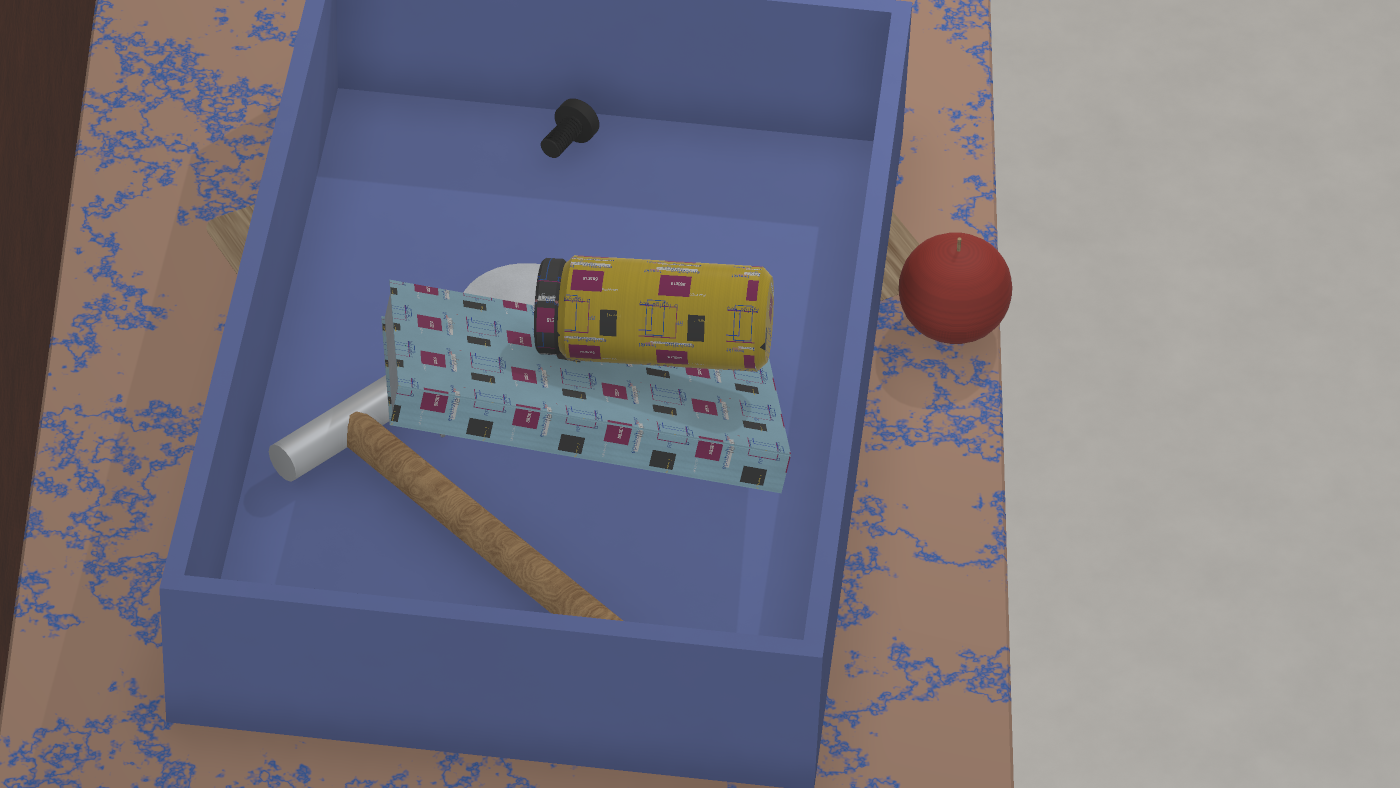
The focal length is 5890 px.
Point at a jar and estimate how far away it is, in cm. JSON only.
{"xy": [654, 312], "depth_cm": 368.4}
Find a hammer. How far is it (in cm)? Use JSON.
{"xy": [431, 495], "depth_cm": 372.1}
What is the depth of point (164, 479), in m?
3.765
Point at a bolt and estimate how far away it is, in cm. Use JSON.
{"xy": [570, 127], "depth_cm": 397.7}
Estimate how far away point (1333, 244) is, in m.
5.031
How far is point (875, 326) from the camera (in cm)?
385.6
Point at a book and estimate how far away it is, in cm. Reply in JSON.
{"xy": [571, 403], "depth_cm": 366.8}
